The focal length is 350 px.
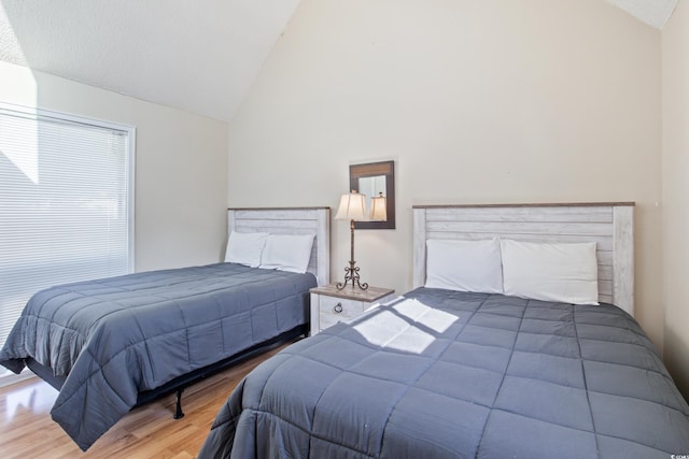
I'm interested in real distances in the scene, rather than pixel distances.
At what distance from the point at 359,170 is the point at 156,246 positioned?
7.13ft

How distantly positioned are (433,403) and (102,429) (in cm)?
170

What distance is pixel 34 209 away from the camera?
2809mm

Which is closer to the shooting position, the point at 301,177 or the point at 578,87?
the point at 578,87

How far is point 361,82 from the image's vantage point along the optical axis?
3225 millimetres

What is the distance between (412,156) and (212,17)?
220 centimetres

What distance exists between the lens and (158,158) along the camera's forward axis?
360 cm

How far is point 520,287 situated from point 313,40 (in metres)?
2.95

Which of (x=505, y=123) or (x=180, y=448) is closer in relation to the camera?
(x=180, y=448)

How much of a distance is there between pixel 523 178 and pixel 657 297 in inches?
41.3

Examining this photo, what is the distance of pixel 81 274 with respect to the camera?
122 inches

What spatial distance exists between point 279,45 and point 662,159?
346 cm

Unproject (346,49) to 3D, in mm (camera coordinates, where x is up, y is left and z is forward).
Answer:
(1674, -15, 3305)

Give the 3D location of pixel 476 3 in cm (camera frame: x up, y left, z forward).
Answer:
(169, -99, 266)

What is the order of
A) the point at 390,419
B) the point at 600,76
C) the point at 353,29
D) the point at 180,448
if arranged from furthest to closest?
the point at 353,29 → the point at 600,76 → the point at 180,448 → the point at 390,419

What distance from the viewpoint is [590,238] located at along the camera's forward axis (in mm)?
2250

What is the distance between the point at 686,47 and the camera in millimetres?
1700

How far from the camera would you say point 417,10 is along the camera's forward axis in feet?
9.57

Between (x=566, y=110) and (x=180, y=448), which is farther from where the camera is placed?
(x=566, y=110)

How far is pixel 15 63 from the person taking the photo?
8.73 feet

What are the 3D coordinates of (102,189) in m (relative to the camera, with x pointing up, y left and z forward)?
(0.36, 2.19, 3.22)

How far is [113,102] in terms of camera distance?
127 inches

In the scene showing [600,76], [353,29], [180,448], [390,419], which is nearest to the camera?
[390,419]
